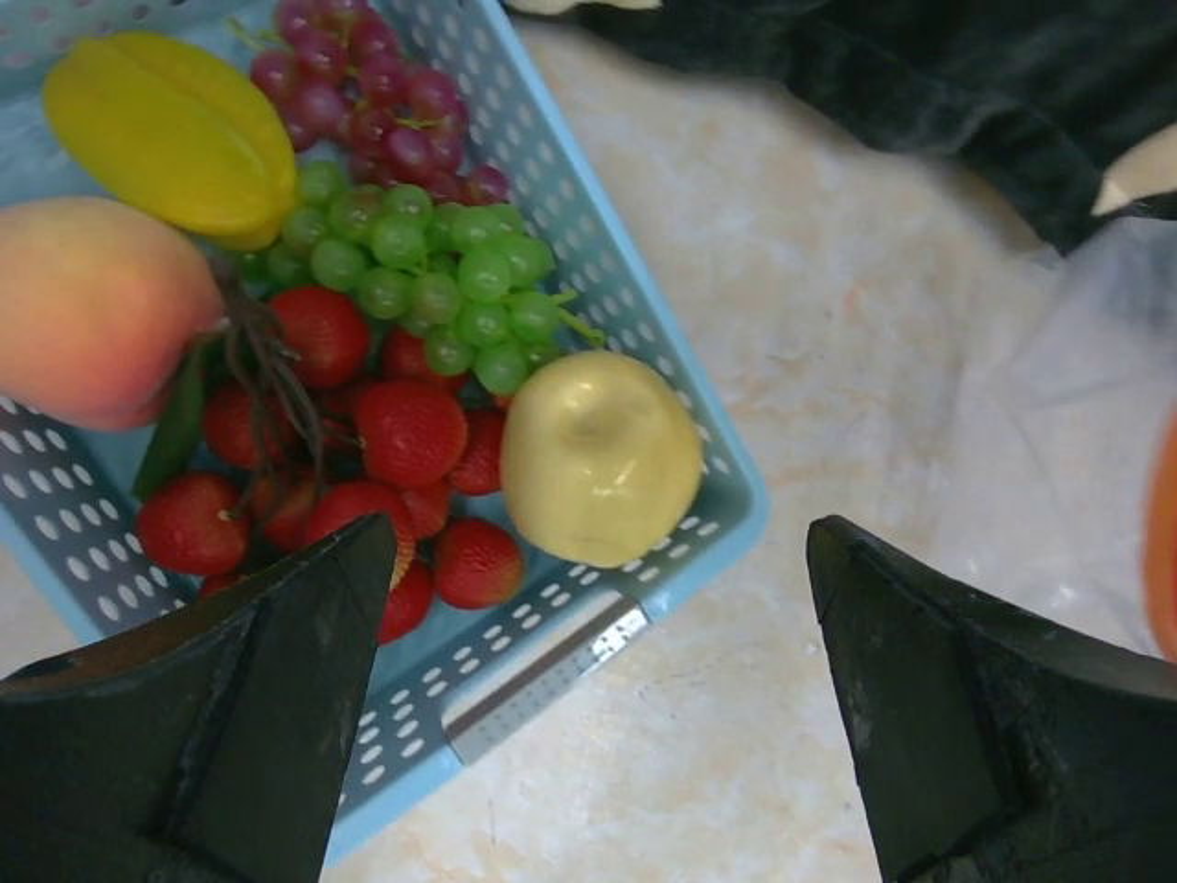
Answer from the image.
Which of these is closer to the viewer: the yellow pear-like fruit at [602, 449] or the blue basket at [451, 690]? The yellow pear-like fruit.
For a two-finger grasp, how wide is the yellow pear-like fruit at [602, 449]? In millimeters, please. 70mm.
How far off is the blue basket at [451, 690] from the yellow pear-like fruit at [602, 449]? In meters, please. 0.112m.
